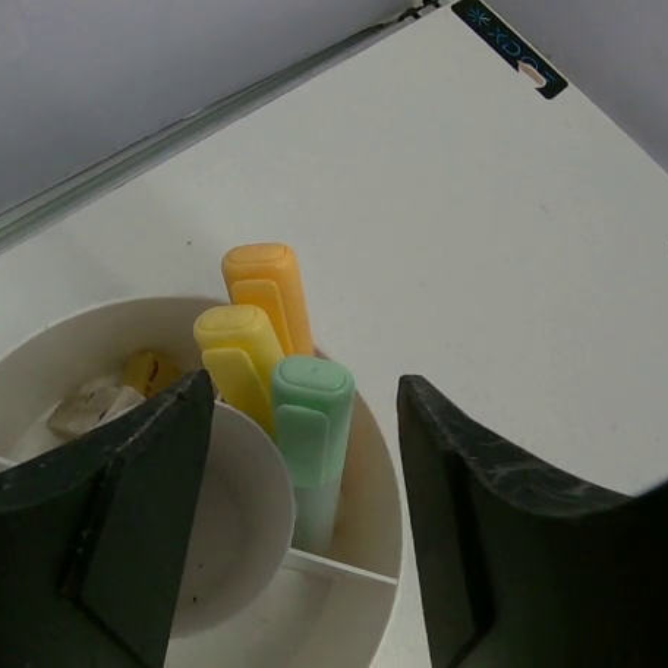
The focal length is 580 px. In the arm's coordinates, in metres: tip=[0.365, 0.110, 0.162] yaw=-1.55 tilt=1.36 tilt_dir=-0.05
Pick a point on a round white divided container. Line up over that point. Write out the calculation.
Round white divided container: at (323, 613)
Spot straight below the gripper: (294, 395)
Gap right in the picture ≈ 0.047 m
Gap up in the picture ≈ -0.054 m
Picture right, in the arm's axes = (cos(yaw), sin(yaw)) = (cos(-1.55), sin(-1.55)) = (0.021, -1.000)
Picture up, in the arm's axes = (-sin(yaw), cos(yaw)) = (1.000, 0.021)
Move = gap right × picture right + gap up × picture up = 0.047 × (0.021, -1.000) + (-0.054) × (1.000, 0.021) = (-0.053, -0.048) m
Goal = tip + move = (0.365, 0.110) + (-0.053, -0.048) = (0.312, 0.062) m
Distance to move = √((-0.053)² + (-0.048)²) = 0.072 m
Already lined up (within 0.02 m)? 0.072 ≥ 0.02, so no
